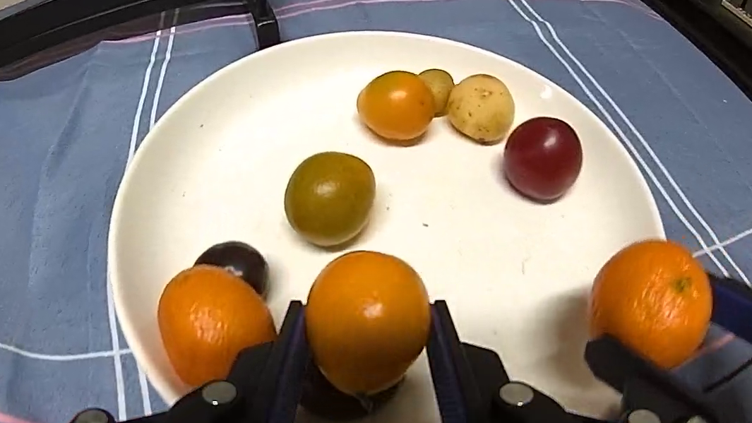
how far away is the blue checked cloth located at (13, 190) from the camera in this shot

approximately 8 inches

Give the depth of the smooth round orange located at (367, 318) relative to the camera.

approximately 4 inches

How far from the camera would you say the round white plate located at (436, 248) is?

approximately 8 inches

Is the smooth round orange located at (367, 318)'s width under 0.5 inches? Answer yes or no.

no

